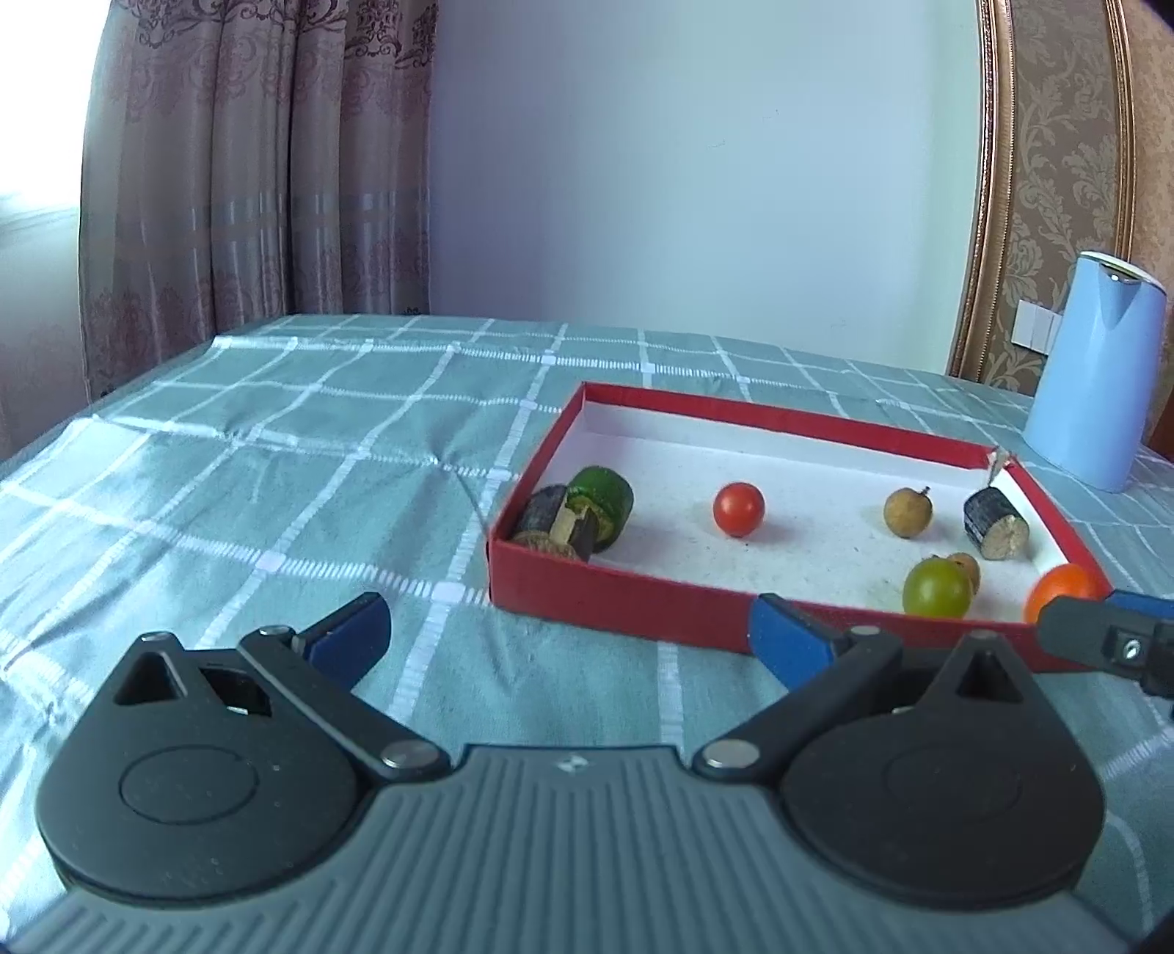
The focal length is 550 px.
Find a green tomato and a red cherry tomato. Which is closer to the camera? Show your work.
Green tomato: at (935, 587), depth ≈ 19.2 cm
Red cherry tomato: at (739, 510), depth ≈ 25.3 cm
Compare the depths: 19.2 < 25.3
Closer: green tomato
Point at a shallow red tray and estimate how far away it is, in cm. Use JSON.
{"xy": [625, 599], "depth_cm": 19.2}
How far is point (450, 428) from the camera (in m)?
0.356
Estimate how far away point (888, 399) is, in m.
0.494
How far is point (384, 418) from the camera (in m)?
0.364
